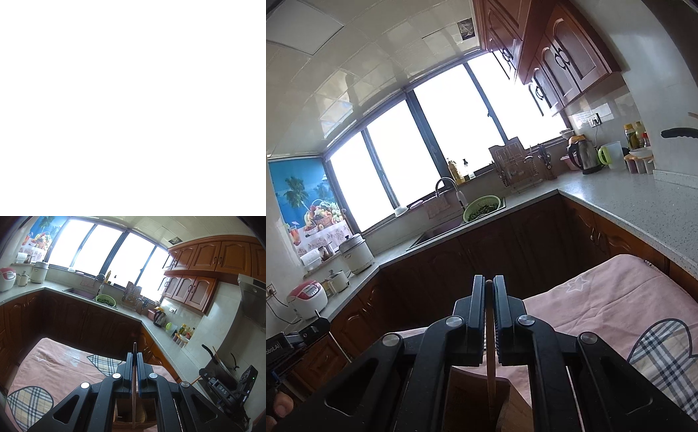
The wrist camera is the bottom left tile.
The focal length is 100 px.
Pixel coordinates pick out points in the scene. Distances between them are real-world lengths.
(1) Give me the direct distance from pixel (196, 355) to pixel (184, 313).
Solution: 2.9 feet
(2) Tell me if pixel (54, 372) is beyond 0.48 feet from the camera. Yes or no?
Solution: Yes
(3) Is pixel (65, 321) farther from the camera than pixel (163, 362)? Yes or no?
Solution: Yes
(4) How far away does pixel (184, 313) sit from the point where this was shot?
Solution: 5.3 feet
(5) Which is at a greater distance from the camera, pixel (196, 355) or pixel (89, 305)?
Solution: Pixel (89, 305)
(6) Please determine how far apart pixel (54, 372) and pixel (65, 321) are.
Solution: 3.9 feet
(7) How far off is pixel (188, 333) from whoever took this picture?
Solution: 4.4 feet
